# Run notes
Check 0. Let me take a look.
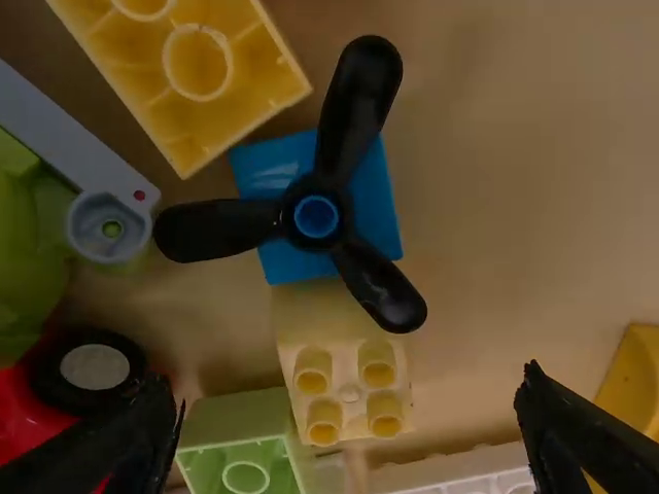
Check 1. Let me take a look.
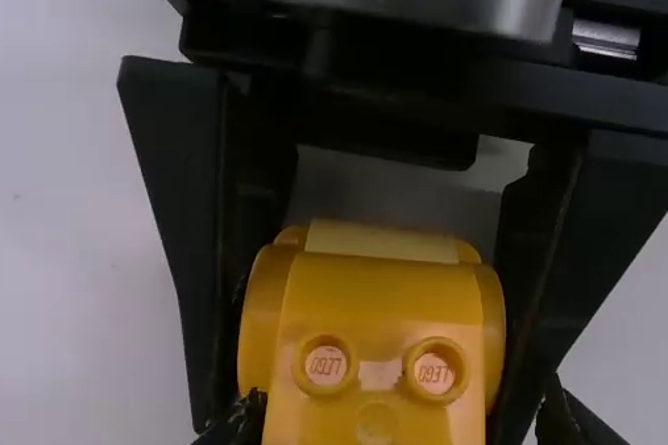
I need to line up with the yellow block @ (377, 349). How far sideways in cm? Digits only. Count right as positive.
-0.3

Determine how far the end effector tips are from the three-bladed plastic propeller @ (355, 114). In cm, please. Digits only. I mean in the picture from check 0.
6.3

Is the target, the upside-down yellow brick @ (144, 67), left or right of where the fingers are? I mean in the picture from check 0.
left

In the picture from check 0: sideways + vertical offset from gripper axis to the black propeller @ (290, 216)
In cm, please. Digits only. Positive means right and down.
(-1.0, -4.2)

